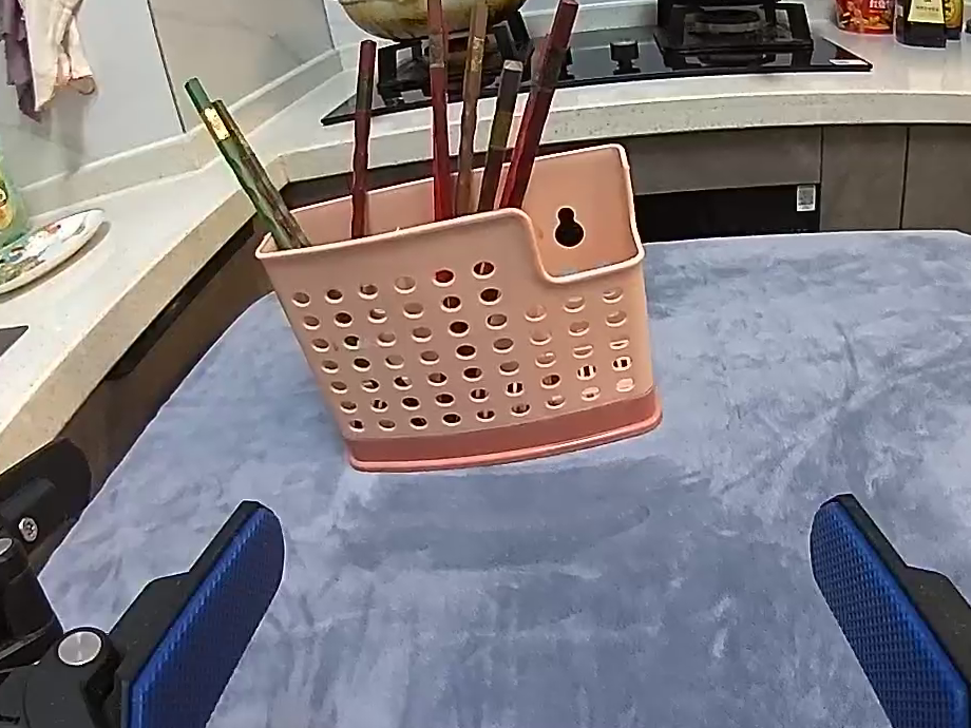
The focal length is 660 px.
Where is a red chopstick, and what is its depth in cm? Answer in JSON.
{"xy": [552, 57], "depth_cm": 24.6}
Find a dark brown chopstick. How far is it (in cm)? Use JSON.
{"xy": [370, 53], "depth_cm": 31.1}
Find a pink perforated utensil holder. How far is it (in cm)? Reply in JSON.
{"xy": [488, 338], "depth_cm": 31.7}
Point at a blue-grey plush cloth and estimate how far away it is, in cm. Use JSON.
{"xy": [557, 724], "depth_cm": 22.4}
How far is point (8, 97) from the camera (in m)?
0.721
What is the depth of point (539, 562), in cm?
29.5
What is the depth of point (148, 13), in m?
0.665
